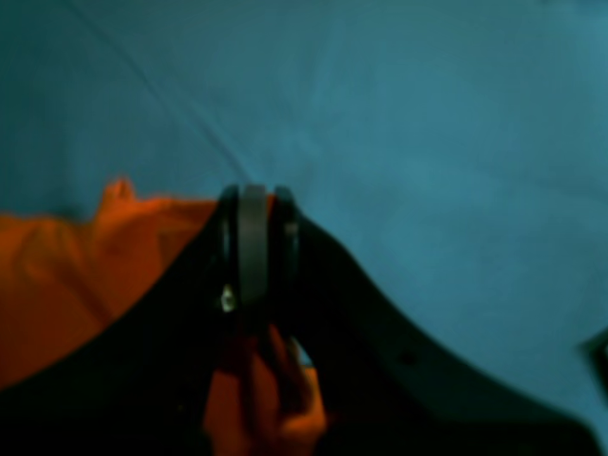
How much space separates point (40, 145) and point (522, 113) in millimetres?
287

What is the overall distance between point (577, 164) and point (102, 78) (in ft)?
0.934

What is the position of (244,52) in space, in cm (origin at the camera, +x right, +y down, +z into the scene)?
(-3.7, -10.8, 21.2)

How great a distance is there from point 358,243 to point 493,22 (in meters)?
0.156

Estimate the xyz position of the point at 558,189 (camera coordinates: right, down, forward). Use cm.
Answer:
(13.9, -2.1, 20.8)

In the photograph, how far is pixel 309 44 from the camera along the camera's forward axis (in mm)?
214

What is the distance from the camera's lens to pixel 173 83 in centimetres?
20.7

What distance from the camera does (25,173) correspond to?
0.193 metres

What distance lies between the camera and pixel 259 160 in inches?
7.97

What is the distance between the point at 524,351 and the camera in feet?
0.641

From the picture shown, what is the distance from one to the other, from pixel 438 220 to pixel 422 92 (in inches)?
3.00

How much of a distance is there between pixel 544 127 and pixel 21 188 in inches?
12.15

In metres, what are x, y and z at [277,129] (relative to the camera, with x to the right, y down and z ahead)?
(-0.016, -0.058, 0.206)

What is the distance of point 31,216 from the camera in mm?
175

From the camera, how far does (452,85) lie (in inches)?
8.39

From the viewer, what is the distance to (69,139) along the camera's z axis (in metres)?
0.198

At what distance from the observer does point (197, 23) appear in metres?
0.213

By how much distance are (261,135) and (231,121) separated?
0.067 ft
